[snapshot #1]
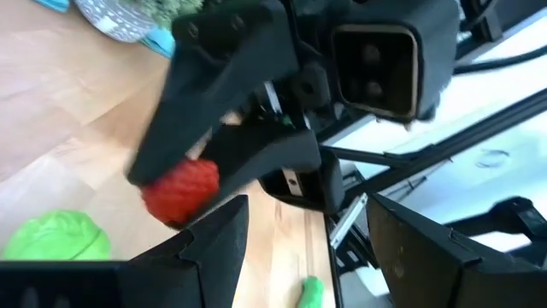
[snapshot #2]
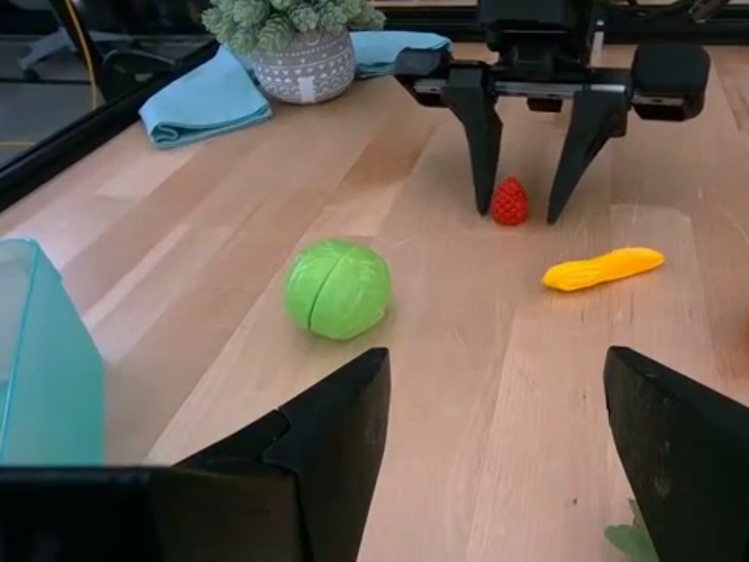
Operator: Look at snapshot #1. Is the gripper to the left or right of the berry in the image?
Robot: right
